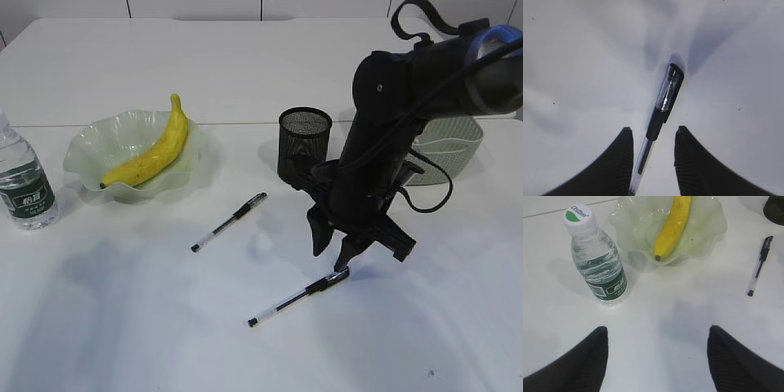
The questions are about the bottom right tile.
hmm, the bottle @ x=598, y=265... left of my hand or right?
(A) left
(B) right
A
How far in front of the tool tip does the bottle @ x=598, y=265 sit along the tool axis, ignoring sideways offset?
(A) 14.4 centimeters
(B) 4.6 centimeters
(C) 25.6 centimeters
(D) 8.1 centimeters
A
